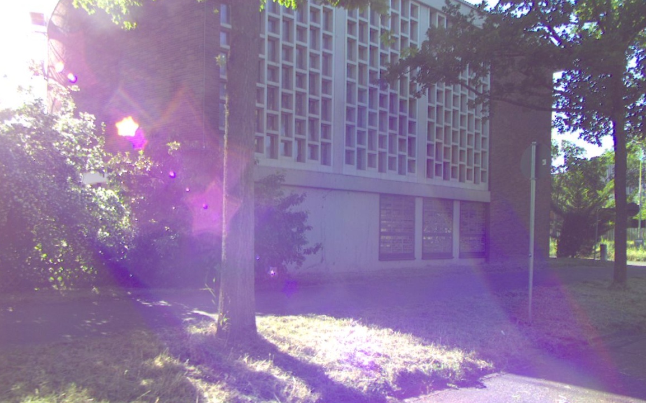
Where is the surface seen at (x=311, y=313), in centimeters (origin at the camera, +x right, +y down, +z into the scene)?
(-19, 171, 880)

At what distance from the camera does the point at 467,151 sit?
2411 centimetres

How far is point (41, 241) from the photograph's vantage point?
10.5m

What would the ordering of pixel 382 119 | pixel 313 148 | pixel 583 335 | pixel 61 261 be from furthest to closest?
pixel 382 119 > pixel 313 148 > pixel 61 261 > pixel 583 335

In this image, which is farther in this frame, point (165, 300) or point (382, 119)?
point (382, 119)

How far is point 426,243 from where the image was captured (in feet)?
71.8

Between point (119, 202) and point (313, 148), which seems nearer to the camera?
point (119, 202)

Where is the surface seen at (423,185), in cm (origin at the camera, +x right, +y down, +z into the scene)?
(367, -52, 2164)

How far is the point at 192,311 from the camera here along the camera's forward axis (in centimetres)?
906

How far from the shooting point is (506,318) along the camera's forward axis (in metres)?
9.59

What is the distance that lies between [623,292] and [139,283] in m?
11.1

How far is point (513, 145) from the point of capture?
26416mm

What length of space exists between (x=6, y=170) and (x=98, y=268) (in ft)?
10.5

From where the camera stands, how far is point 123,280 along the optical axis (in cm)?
1266

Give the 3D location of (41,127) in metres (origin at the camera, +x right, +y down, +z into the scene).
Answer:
(-4.99, -1.29, 9.37)

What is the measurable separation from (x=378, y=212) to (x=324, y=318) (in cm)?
1193

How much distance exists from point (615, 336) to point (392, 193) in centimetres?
1163

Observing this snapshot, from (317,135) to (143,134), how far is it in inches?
216

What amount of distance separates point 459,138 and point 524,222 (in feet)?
19.7

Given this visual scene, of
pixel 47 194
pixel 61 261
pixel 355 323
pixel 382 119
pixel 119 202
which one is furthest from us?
pixel 382 119

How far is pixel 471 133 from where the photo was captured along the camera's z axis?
79.6 ft

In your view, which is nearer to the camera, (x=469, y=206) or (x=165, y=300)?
(x=165, y=300)

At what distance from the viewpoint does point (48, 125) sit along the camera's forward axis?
1008 centimetres
